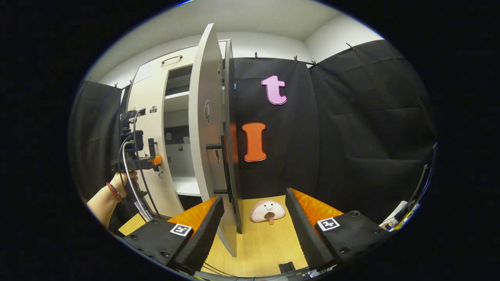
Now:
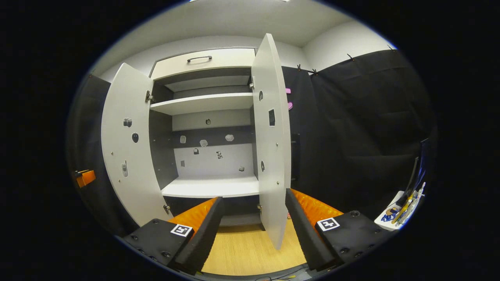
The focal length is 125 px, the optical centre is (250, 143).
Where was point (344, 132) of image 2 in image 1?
[346, 130]
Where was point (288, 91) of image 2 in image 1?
[282, 84]
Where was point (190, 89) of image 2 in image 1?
[174, 88]
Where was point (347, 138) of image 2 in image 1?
[350, 137]
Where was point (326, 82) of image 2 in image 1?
[327, 74]
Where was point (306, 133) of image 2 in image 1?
[302, 130]
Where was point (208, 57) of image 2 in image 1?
[179, 57]
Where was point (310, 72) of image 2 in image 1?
[309, 64]
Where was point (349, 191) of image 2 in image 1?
[348, 197]
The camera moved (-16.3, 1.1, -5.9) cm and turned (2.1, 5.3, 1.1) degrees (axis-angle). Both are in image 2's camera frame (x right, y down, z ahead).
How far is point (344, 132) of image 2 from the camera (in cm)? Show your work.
Match in image 1: (346, 130)
Lens distortion: too large to triangulate
Estimated depth ≈ 83.2 cm
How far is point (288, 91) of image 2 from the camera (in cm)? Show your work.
Match in image 1: (282, 84)
Lens distortion: too large to triangulate
Estimated depth ≈ 93.3 cm
